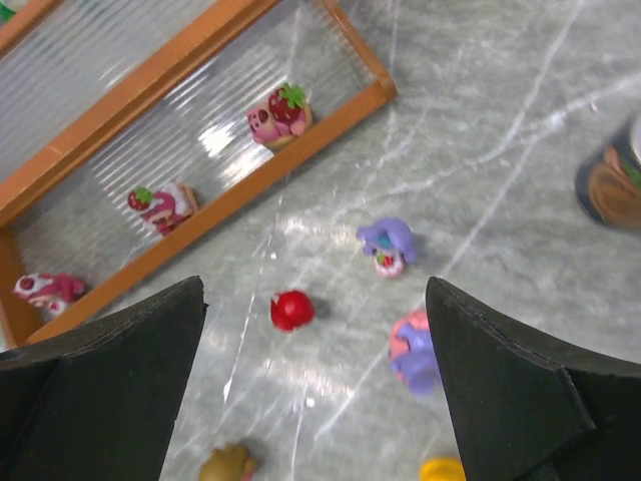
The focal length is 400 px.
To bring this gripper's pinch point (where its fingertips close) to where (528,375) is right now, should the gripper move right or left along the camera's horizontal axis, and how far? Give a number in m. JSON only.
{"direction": "right", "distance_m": 0.042}

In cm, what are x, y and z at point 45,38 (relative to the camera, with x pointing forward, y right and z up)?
(53.8, -39.0, 27.6)

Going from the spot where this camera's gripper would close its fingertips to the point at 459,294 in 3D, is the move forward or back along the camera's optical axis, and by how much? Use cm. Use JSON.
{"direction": "back", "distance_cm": 2.7}

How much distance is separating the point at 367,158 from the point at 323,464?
0.285 meters

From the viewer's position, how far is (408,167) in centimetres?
36.8

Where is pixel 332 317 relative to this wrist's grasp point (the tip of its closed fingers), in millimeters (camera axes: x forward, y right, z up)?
(220, 9, -55)

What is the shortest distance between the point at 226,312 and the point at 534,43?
0.386 meters

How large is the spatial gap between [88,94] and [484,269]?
514mm

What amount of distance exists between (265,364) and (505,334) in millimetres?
325

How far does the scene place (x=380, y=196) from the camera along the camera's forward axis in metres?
0.372

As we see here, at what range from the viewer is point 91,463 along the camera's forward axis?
0.263 ft

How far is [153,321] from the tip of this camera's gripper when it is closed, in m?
0.060

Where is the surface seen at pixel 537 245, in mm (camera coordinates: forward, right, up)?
(328, 175, -5)

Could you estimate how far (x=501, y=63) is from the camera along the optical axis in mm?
357

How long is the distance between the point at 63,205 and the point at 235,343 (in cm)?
29.0

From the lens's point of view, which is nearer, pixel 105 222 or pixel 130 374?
pixel 130 374

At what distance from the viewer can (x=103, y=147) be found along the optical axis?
47.0 cm

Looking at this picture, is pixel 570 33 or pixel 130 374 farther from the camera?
pixel 570 33

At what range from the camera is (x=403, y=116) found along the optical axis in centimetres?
37.6

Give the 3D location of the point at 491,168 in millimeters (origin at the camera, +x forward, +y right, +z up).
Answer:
(346, 144, 62)

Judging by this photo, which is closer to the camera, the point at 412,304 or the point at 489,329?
the point at 489,329

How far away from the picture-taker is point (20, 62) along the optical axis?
54.5 centimetres

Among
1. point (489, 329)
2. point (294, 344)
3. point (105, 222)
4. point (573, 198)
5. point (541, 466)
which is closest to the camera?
point (541, 466)

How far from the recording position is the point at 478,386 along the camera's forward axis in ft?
0.316

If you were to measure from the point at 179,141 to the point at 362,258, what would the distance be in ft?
0.815

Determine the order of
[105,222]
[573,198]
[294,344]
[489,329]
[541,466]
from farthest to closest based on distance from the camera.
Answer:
[105,222], [294,344], [573,198], [489,329], [541,466]

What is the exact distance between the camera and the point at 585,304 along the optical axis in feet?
1.022
